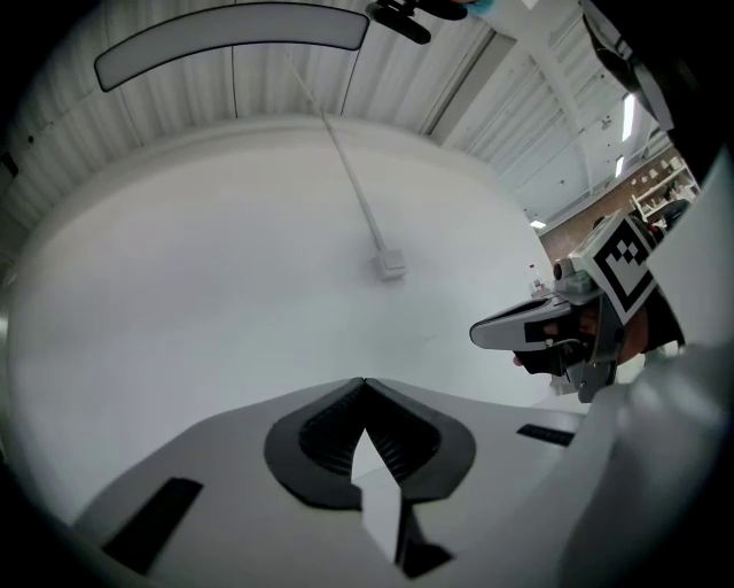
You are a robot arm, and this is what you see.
How far off is point x=231, y=238 from whoever took this picture in meters? Roughly 0.433 m.
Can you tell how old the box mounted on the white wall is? No, I can't tell the box's age from this photo.
Estimate the camera's range to point x=499, y=324. (in meters) Roughly 0.143 m.
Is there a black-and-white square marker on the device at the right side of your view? Yes, a black-and-white square marker is on the device at the right.
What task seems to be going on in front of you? Someone seems to be using hand-held grippers, but the exact task isn't clear from this view.
I want to know how far the spot located at x=392, y=268 is from the camera. (in meters) Roughly 0.515 m.
